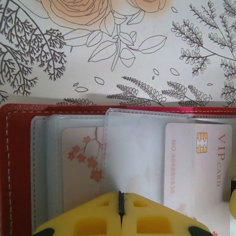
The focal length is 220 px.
Operator: What's the along-axis gap between the gripper tips and the floral card at 83,164? Report lengths in inches. Just the number.
Robot: 0.2
Operator: The floral card at 83,164 — how much sideways and how much up or down to line up? Report lengths in inches. Just the number. Positive means left and down.
Robot: (0.6, -0.7)
Operator: what in-plane offset gets the end effector aligned with the card holder at 16,180 in the wrist cam view
Report lengths in inches. Just the number. Positive means left and down.
Robot: (1.7, -0.5)
Operator: If I'm looking through this camera, how far away is the card holder at 16,180? Report lengths in inches. Just the number.
Robot: 3.4
